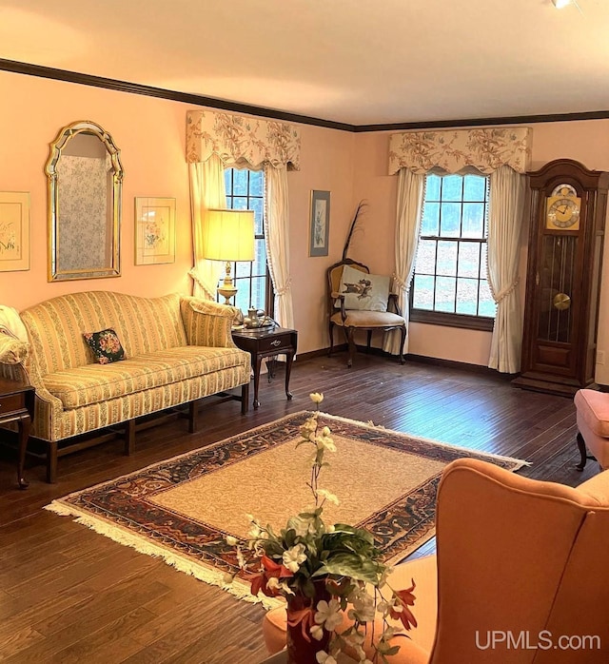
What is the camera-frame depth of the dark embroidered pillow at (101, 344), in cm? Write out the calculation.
Opposite edges: (88, 348), (120, 341)
Physical size parallel to the image plane ≈ 21.4 cm
Apparent size = √((120 − 88)² + (348 − 341)²) = 33 px
Focal length ≈ 740 px
Distance = focal length × physical size / apparent size = 740 × 21.4 / 33 = 479.9 cm
